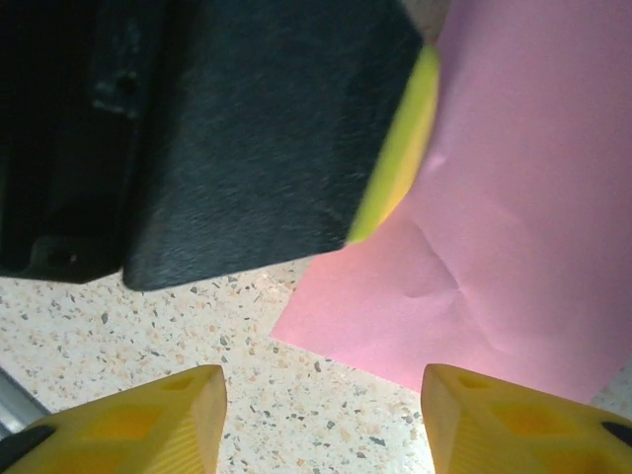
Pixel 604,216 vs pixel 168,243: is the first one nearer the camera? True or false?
false

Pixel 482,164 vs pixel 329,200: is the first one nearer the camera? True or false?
false

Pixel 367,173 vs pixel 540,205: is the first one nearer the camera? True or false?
true

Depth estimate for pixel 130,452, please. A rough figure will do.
6 cm

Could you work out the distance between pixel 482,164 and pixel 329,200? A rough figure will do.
8 cm

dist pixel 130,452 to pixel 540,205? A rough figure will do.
12 cm

